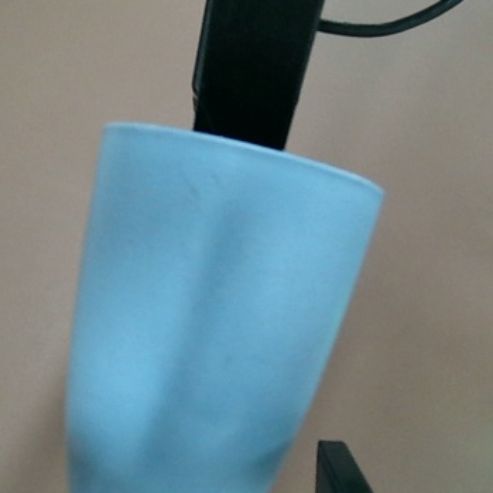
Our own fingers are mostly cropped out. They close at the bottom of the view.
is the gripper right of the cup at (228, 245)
nope

